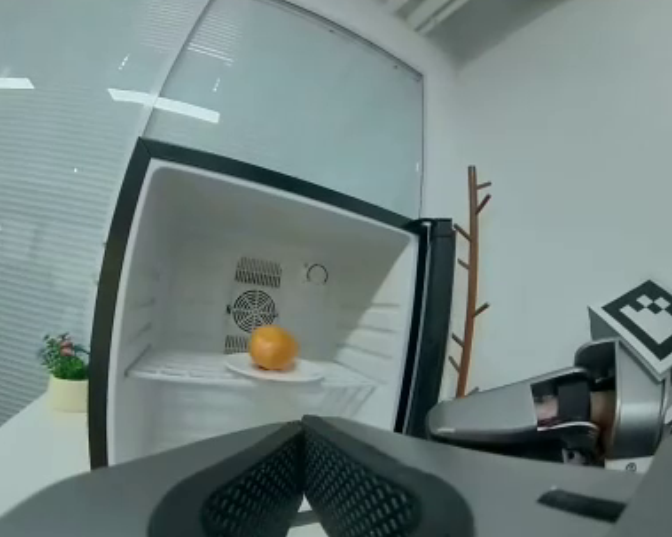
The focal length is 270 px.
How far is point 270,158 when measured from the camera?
831 millimetres

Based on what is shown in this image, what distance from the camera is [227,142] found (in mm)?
765

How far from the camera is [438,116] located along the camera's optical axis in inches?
50.12

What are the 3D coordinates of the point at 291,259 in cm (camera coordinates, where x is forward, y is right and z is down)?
(52.9, -8.8, -1.8)

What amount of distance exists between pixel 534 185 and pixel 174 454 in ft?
4.279

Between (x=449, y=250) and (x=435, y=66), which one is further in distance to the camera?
(x=435, y=66)

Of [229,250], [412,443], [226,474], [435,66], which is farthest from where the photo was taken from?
[435,66]

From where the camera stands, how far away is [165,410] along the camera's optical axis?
383mm

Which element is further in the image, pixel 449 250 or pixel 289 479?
pixel 449 250

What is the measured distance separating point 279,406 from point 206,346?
7.52 inches

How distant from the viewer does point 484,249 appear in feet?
3.587

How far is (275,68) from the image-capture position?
86.9 cm

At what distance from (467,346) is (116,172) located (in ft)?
4.154

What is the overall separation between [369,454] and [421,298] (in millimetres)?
346

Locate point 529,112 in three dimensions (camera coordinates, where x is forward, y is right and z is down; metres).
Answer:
(1.009, 0.889, -0.714)

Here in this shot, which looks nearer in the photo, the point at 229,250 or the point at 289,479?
the point at 289,479

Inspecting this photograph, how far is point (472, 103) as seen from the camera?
4.234 ft

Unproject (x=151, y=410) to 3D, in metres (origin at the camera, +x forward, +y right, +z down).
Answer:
(0.356, -0.310, 0.241)

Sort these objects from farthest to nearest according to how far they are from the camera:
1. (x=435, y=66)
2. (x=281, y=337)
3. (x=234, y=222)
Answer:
(x=435, y=66) → (x=234, y=222) → (x=281, y=337)

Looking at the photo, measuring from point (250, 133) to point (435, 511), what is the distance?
3.136ft

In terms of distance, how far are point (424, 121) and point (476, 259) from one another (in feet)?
2.425

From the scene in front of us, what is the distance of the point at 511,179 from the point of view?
104.8 cm

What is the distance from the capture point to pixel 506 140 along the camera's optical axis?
109.4 cm
